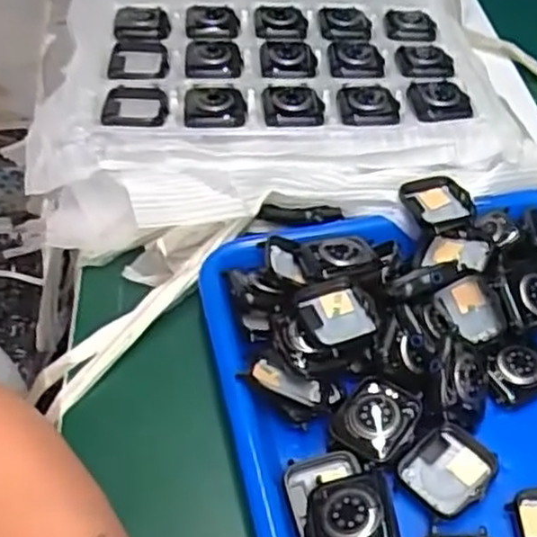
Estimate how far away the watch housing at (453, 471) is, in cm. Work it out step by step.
Edges: (418, 500), (478, 441)
Real size ≈ 4.1 cm
Size in pixels = √((478 − 418)² + (500 − 441)²) = 84 px
Focal length ≈ 710 px
Depth = focal length × real size ÷ size in pixels = 710 × 4.1 ÷ 84 = 34.7 cm
